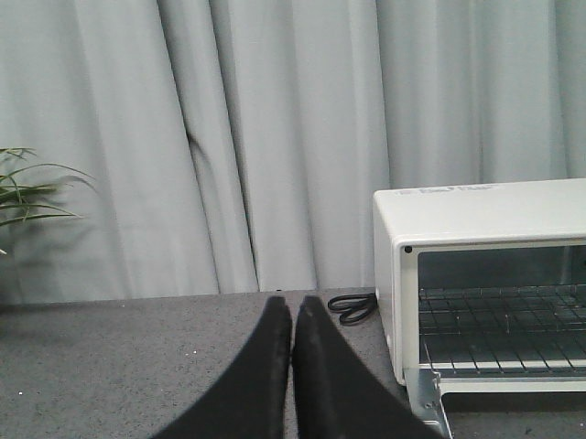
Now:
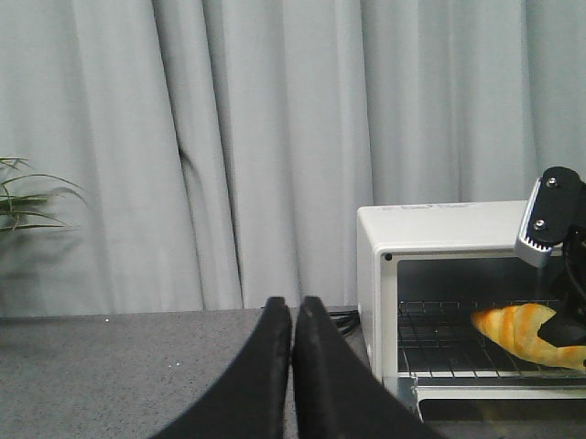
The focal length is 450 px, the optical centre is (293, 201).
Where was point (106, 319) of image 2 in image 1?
[122, 305]
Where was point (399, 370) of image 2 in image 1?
[421, 362]
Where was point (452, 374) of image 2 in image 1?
[475, 365]
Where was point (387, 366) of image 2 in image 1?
[408, 357]
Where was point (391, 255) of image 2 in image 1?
[411, 248]
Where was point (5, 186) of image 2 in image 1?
[12, 176]
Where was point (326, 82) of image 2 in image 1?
[339, 57]
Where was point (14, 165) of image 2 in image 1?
[20, 155]
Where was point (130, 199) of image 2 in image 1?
[140, 185]
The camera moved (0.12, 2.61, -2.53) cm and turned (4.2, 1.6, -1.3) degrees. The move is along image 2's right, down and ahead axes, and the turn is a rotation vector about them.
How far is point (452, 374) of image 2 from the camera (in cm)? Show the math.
In image 1: (475, 365)
Lens distortion: small
Without the rotation = (475, 365) rotated by (-4.2, -1.6, 1.3) degrees = (462, 406)
Shift in y = 406 − 374 = 32 px
Pixels from centre = 406 − 201 = 205 px
Depth = (focal length × move down − pixels from centre × move ahead) / shift = (450 × 2.61 − 205 × (-2.53)) / 32 = (1174.5 − (-518.65)) / 32 = 1693.15 / 32 = 52.9 cm
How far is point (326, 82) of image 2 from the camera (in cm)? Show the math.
In image 1: (339, 57)
Lens distortion: small
Without the rotation = (339, 57) rotated by (-4.2, -1.6, 1.3) degrees = (328, 94)
Shift in y = 94 − 82 = 12 px
Pixels from centre = 94 − 201 = -107 px
Depth = (focal length × move down − pixels from centre × move ahead) / shift = (450 × 2.61 − (-107) × (-2.53)) / 12 = (1174.5 − 270.71) / 12 = 903.79 / 12 = 75.3 cm
